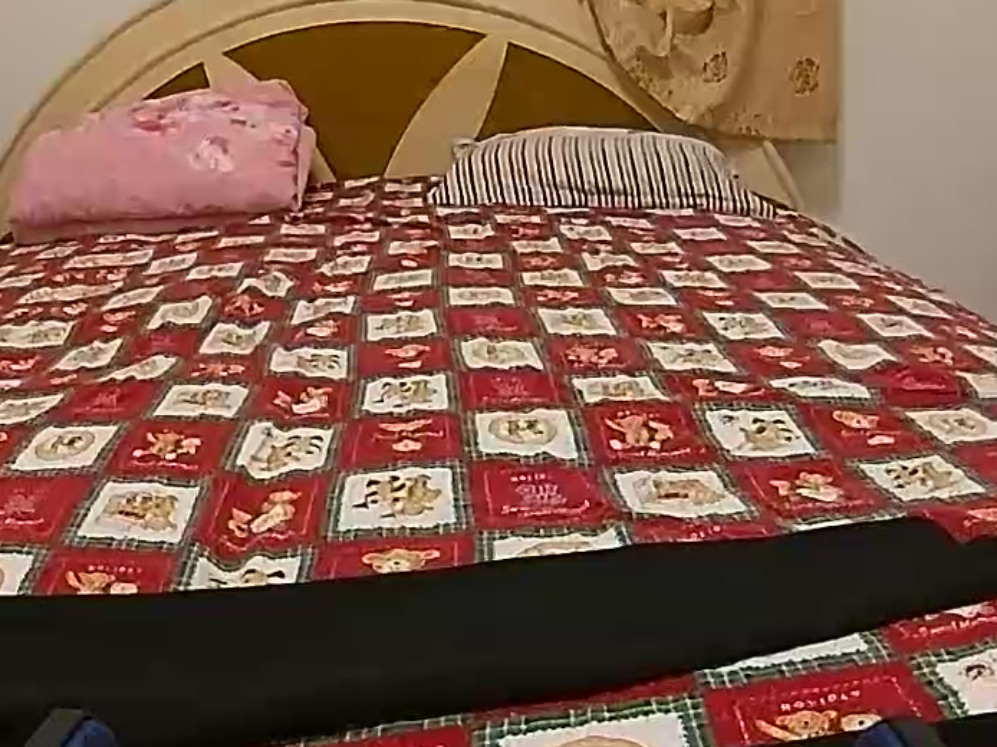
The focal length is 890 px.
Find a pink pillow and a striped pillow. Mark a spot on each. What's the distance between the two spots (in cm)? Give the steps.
Pink pillow: pixel (206, 148), depth ≈ 149.3 cm
Striped pillow: pixel (549, 168), depth ≈ 156.8 cm
Gap in the image plane ≈ 62.9 cm
Depth gap = 156.8 - 149.3 = 7.5 cm
Distance = sqrt(gap in the image plane^2 + depth gap^2) = sqrt(62.9^2 + 7.5^2) = 63.3 cm
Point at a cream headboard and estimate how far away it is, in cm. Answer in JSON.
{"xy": [414, 45], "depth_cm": 174.3}
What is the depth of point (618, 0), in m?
1.713
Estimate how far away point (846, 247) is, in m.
1.393
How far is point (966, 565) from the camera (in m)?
0.408
